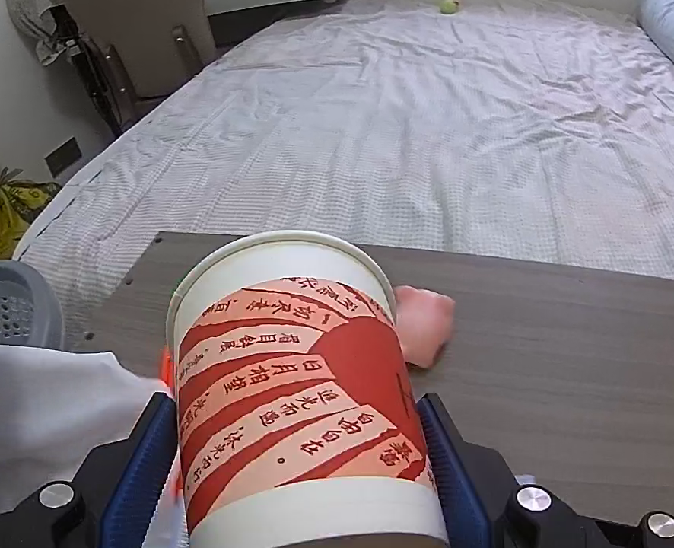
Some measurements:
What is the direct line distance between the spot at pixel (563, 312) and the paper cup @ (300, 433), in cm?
23.1 centimeters
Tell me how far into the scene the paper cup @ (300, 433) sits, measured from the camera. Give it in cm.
8.3 centimeters
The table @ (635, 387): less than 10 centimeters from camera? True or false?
false
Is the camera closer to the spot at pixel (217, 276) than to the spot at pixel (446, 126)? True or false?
true
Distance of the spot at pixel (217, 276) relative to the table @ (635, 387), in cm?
22.9 centimeters
